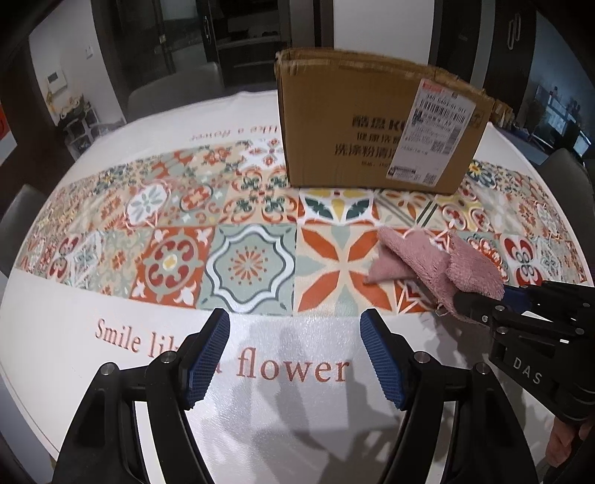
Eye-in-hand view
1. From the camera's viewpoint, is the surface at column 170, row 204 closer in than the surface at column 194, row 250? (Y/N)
N.
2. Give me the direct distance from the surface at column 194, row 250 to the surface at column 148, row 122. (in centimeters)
58.8
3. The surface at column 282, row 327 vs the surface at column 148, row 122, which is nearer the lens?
surface at column 282, row 327
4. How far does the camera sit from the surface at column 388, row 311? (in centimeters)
18.3
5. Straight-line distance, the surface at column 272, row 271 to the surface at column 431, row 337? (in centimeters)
15.9
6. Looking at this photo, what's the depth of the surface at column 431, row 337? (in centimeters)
16.6
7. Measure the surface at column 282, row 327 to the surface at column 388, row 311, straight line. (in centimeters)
9.2
